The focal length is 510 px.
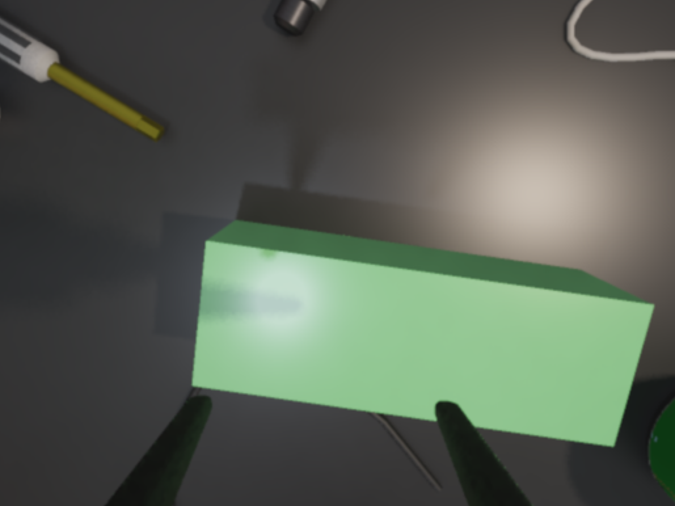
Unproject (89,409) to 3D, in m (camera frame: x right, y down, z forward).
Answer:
(-0.128, 0.081, 0.259)

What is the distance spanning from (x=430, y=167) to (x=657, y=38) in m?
0.110

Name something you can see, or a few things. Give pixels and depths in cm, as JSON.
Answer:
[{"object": "block", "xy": [417, 332], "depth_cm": 19.2}, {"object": "screwdriver", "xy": [26, 54], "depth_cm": 21.0}]

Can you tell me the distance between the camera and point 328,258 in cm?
18.6

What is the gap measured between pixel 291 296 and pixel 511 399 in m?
0.093

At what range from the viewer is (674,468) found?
0.789 ft

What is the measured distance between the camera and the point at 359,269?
187 millimetres

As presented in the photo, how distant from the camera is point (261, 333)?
0.192m

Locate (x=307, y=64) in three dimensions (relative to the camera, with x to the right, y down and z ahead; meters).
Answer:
(-0.013, -0.084, 0.227)

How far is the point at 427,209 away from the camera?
0.787 feet

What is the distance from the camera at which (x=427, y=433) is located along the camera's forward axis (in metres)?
0.263

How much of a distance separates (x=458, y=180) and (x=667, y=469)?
0.168m

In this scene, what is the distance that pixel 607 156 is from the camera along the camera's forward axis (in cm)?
23.6

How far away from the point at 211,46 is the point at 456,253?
0.475 ft

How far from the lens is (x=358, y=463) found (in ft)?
0.873
